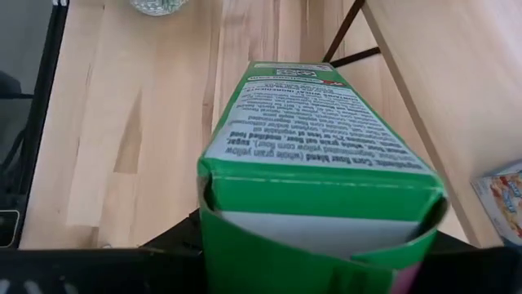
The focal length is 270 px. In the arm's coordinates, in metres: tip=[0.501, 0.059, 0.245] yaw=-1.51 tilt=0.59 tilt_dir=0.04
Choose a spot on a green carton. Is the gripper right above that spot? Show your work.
Green carton: pixel (323, 202)
Spot straight below the gripper: (291, 192)
Error right in the picture ≈ 0.000 m
Error up in the picture ≈ -0.006 m
Picture right, in the arm's axes = (cos(yaw), sin(yaw)) = (cos(-1.51), sin(-1.51)) = (0.061, -0.998)
Picture up, in the arm's axes = (-sin(yaw), cos(yaw)) = (0.998, 0.061)
Move = error right × picture right + error up × picture up = 0.000 × (0.061, -0.998) + (-0.006) × (0.998, 0.061) = (-0.006, 0.000) m
Goal = tip + move = (0.501, 0.059) + (-0.006, 0.000) = (0.495, 0.059) m
Length of the move = √((-0.006)² + 0.000²) = 0.006 m
Lined up (within 0.02 m)? 0.006 < 0.02, so yes
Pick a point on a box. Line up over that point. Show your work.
Box: pixel (497, 187)
Spot straight below the gripper: (291, 192)
Error right in the picture ≈ 0.160 m
Error up in the picture ≈ 0.010 m
Picture right, in the arm's axes = (cos(yaw), sin(yaw)) = (cos(-1.51), sin(-1.51)) = (0.061, -0.998)
Picture up, in the arm's axes = (-sin(yaw), cos(yaw)) = (0.998, 0.061)
Move = error right × picture right + error up × picture up = 0.160 × (0.061, -0.998) + 0.010 × (0.998, 0.061) = (0.020, -0.159) m
Goal = tip + move = (0.501, 0.059) + (0.020, -0.159) = (0.521, -0.100) m
Length of the move = √(0.020² + (-0.159)²) = 0.160 m
Lined up before the move (within 0.02 m)? 0.160 ≥ 0.02, so no
